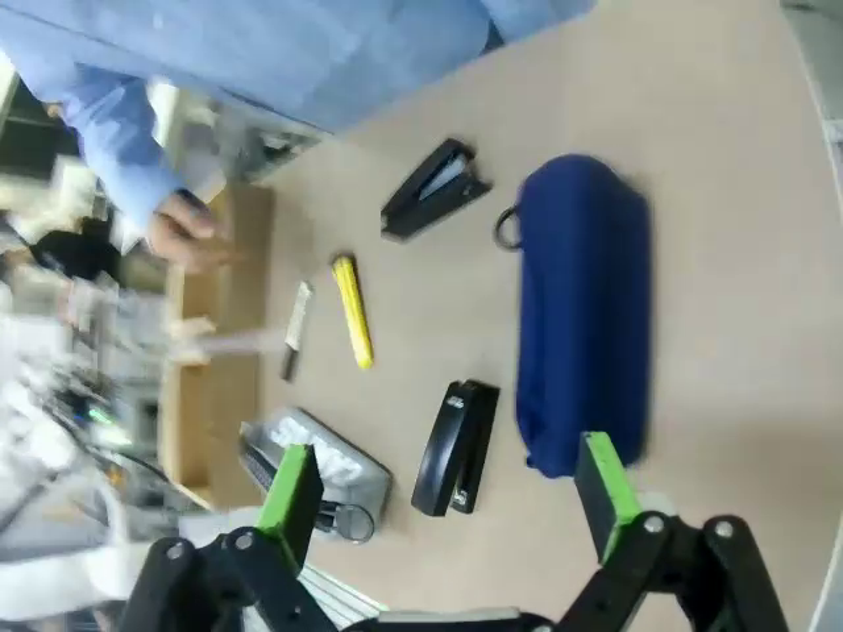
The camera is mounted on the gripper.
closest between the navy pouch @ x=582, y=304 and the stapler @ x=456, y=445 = The navy pouch.
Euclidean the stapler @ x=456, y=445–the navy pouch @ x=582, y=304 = 16.7 cm.
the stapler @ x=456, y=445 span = 11.8 cm.
